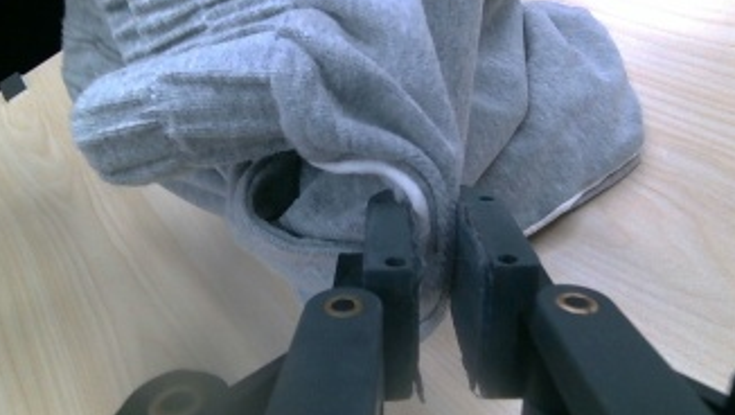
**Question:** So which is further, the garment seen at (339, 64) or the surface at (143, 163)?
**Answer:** The surface at (143, 163).

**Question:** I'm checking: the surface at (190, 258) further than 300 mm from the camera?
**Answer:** Nope.

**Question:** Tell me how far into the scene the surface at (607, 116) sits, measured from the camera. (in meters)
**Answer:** 0.195 m.

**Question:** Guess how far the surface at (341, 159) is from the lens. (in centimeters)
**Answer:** 9.8 cm.

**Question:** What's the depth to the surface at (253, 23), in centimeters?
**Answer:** 10.9 cm.

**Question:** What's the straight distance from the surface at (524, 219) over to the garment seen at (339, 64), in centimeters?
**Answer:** 11.7 cm.

